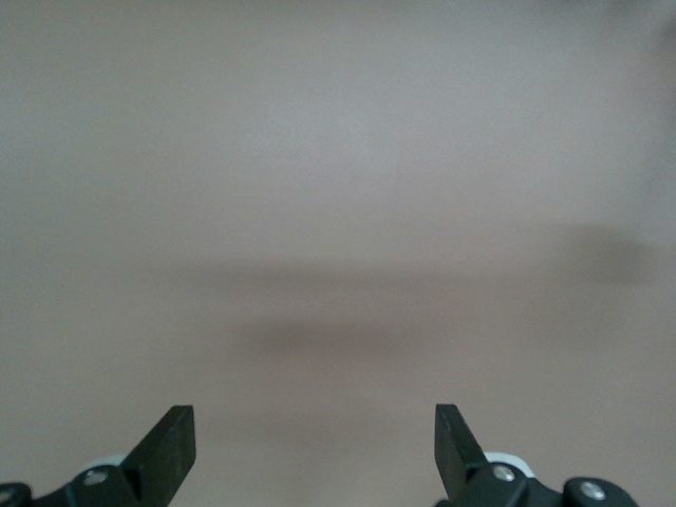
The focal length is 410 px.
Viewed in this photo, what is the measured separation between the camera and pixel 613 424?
0.605m

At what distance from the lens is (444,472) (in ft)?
0.436

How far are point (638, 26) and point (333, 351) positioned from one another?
58.2cm

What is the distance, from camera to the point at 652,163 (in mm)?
549

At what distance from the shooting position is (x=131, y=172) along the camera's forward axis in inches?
20.80

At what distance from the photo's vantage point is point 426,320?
1.875ft

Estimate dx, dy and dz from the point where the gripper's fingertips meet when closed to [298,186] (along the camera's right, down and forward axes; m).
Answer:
(-0.046, -0.156, 0.374)

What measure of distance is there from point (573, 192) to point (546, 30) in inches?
8.35

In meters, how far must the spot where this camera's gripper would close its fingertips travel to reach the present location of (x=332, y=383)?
0.432

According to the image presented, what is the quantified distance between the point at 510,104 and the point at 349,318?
1.167ft

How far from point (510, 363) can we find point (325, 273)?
0.297 meters

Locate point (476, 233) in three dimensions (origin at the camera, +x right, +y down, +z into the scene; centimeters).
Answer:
(18.4, -3.3, 55.6)

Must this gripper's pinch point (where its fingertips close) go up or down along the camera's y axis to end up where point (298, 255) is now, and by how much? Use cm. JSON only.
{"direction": "up", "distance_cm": 6.6}

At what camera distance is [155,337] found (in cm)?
56.2

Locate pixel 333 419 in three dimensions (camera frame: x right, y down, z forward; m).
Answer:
(-0.012, 0.233, 0.589)

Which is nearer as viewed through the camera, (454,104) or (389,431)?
(454,104)

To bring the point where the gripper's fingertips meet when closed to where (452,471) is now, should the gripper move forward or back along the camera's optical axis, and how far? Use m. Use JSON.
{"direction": "back", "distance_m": 0.039}

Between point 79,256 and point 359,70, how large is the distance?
0.442m

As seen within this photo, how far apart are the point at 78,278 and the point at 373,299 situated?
39.9 cm

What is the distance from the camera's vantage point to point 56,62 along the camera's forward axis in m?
0.505

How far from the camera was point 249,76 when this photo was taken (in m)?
0.516

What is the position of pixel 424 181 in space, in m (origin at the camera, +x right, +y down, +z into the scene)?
(0.110, -0.102, 0.543)

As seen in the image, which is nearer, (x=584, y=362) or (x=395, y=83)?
(x=395, y=83)

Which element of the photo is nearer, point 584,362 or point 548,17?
point 548,17

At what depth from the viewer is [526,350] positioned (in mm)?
583
